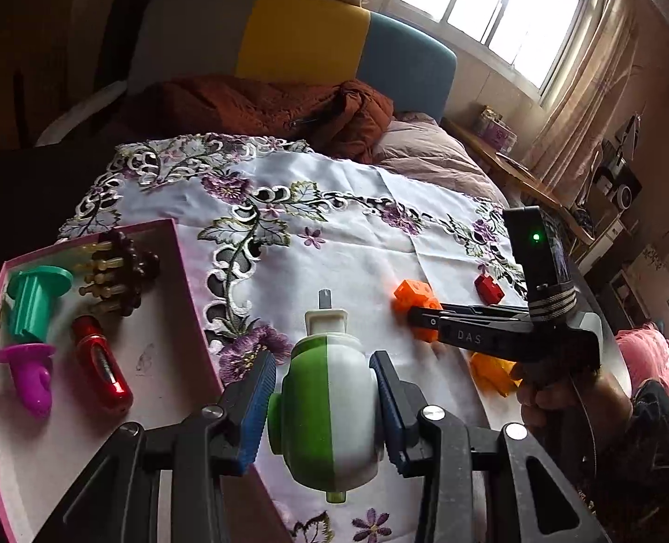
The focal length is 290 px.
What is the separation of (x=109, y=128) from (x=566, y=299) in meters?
0.910

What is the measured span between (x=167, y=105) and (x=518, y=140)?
5.656 ft

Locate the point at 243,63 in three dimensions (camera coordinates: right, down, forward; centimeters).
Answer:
(-27.0, -64.2, 67.9)

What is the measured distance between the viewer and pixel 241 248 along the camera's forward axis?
264mm

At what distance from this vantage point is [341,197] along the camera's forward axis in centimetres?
36.4

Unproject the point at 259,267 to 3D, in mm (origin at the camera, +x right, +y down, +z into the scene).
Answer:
(-68, -4, 255)

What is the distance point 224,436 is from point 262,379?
0.030 meters

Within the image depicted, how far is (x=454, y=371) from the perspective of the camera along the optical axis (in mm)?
242

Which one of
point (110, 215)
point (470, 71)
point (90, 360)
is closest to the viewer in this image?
point (90, 360)

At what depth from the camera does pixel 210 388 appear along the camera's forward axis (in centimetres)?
16.4

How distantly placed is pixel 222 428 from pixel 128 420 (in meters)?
0.126

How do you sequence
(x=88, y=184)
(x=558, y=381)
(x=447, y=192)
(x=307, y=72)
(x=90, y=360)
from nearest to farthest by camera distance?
(x=90, y=360), (x=558, y=381), (x=88, y=184), (x=447, y=192), (x=307, y=72)

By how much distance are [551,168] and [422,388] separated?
1.743 metres

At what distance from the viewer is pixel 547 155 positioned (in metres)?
1.247

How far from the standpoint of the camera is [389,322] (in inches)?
10.11

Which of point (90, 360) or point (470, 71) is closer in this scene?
point (90, 360)

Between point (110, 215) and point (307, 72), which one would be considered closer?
point (110, 215)

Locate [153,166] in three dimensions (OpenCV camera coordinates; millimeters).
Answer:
(-228, -137, 296)

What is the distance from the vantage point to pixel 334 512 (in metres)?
0.133

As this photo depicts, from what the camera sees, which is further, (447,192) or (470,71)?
(470,71)

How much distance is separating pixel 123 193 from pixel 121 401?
246 millimetres

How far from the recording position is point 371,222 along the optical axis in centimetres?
35.8

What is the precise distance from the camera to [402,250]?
13.40 inches
